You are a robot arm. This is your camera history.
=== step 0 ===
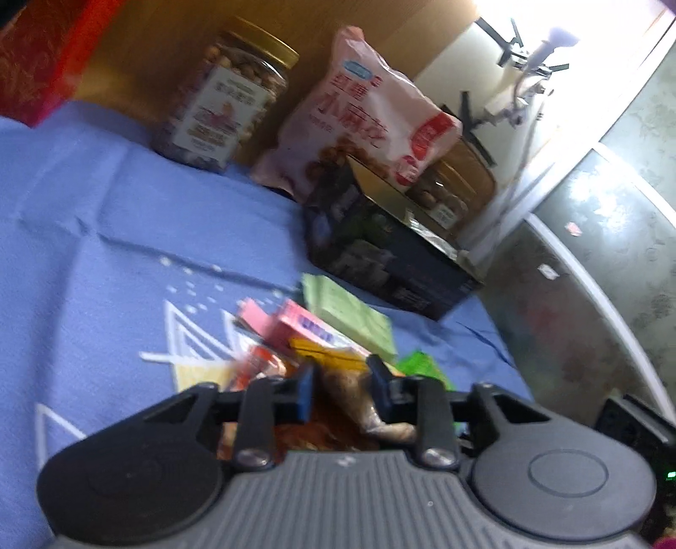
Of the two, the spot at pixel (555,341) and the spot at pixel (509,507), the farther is the spot at pixel (555,341).
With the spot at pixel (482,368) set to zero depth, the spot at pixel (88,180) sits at -237 millimetres.
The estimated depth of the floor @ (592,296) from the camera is 505 millimetres.
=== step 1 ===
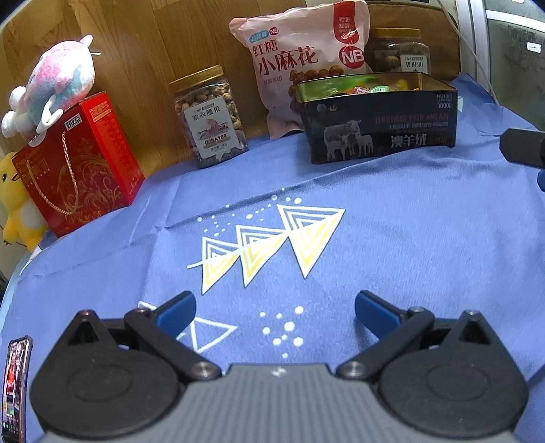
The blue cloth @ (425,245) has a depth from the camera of 171 millimetres.
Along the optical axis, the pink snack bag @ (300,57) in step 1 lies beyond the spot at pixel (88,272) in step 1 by 75 millimetres.
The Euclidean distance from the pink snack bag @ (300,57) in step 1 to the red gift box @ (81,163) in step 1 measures 378 millimetres.
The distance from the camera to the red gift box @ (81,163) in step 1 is 296 millimetres.
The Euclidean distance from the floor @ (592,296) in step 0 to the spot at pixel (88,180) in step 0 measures 777 millimetres.
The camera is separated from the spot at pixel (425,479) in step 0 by 53 millimetres.
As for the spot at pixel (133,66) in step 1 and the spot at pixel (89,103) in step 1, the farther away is the spot at pixel (133,66) in step 1.
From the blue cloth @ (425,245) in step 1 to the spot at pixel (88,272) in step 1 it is 359 millimetres.
